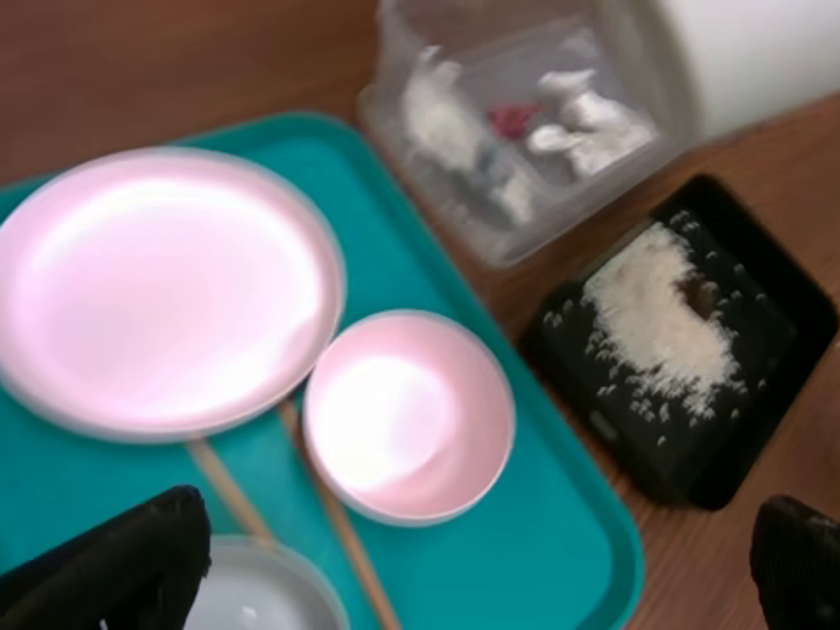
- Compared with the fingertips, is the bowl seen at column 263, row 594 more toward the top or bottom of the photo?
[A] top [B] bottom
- [B] bottom
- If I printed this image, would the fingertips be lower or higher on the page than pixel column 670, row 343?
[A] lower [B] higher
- [A] lower
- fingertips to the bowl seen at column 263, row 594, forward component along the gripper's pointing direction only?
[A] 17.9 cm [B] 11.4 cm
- [B] 11.4 cm
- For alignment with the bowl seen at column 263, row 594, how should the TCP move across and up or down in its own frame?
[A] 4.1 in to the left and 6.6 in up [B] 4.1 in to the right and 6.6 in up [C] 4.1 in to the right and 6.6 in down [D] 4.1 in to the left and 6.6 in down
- [D] 4.1 in to the left and 6.6 in down
